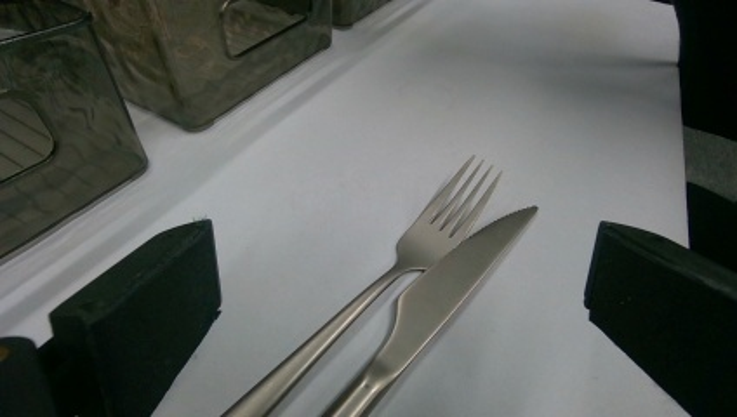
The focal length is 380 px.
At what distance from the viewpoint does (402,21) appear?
0.36 meters

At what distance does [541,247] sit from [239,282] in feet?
0.46

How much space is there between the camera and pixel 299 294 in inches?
6.15

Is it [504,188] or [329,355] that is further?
[504,188]

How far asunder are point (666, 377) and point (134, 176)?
0.711ft

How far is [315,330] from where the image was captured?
146mm

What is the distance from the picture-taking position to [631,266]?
0.07 metres

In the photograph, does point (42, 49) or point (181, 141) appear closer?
point (42, 49)

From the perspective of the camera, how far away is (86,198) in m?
0.17

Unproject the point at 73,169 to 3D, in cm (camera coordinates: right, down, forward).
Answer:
(-12.7, -1.7, 16.2)

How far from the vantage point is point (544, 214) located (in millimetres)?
198

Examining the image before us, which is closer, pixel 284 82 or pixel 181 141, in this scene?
pixel 181 141

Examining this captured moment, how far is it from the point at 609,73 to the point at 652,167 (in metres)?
0.12

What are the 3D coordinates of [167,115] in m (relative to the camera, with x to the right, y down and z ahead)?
(-0.117, -0.054, 0.219)

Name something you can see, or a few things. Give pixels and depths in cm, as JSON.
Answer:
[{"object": "steel fork", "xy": [383, 284], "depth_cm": 16.0}, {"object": "steel knife", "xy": [438, 301], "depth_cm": 15.7}]

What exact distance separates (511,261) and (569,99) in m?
0.17

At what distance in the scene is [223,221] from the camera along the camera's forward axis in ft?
0.59

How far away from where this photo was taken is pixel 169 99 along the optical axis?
207 mm
